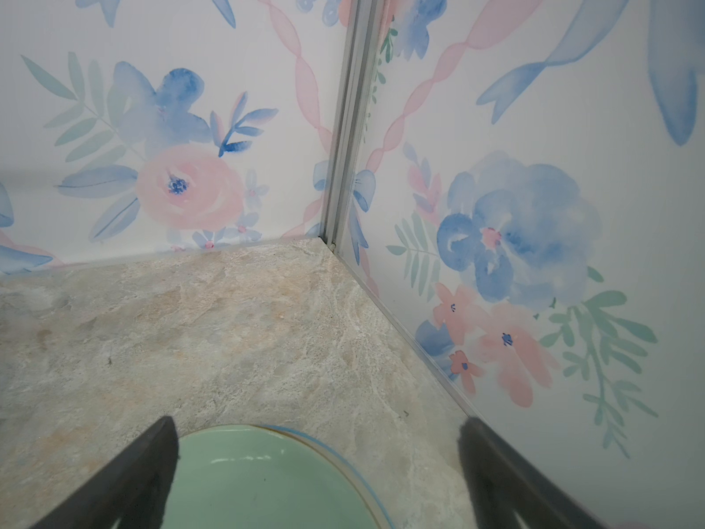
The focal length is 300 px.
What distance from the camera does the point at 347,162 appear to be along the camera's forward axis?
49.2 cm

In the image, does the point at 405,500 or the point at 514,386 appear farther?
the point at 514,386

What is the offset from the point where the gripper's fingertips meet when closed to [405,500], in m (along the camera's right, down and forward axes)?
(0.052, 0.120, 0.142)

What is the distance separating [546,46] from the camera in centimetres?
26.1

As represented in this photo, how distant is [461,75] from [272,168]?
0.28 meters

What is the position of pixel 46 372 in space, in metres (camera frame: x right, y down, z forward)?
(-0.279, 0.092, 0.239)

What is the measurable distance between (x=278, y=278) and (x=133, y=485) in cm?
35.2

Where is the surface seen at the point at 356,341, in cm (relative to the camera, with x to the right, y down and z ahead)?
(0.2, 8.5, 35.3)

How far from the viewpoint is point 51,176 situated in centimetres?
31.6

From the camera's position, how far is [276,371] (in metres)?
0.30

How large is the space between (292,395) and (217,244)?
0.30 m

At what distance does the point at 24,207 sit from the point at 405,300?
50.1cm

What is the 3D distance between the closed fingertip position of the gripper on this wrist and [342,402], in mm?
207

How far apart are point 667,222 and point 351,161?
36.8 centimetres

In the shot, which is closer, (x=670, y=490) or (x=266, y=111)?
(x=670, y=490)

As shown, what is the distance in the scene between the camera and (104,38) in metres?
0.29

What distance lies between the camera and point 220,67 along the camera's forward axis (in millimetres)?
356

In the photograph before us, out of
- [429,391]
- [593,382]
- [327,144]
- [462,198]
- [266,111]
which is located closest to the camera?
[593,382]

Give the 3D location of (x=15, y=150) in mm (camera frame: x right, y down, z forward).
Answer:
(-375, -120, 288)

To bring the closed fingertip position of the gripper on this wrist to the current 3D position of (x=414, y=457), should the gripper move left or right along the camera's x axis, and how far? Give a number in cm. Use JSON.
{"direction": "right", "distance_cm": 6.4}

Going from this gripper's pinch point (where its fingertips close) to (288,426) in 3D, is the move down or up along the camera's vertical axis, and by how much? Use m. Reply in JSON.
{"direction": "down", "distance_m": 0.084}

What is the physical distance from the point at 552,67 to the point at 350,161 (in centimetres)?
28.5

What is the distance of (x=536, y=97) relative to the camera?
272mm

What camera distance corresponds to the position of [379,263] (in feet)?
1.60

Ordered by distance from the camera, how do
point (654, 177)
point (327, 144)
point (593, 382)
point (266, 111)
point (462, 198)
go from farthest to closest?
1. point (327, 144)
2. point (266, 111)
3. point (462, 198)
4. point (593, 382)
5. point (654, 177)

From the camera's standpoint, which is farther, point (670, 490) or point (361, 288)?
point (361, 288)

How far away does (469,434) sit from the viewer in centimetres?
9.3
